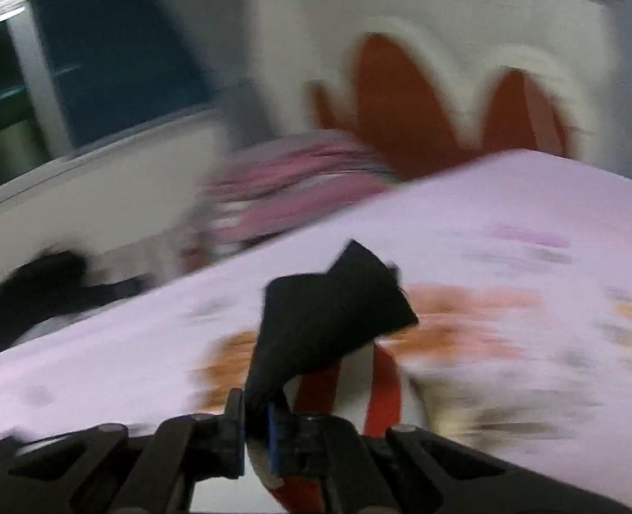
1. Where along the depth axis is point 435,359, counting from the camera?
316 millimeters
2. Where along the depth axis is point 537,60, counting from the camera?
716 millimeters
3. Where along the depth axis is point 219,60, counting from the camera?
1622 millimeters
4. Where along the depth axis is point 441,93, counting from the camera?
1041 millimeters
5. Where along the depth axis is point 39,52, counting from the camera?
1399 millimeters
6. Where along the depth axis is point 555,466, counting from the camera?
204 millimeters
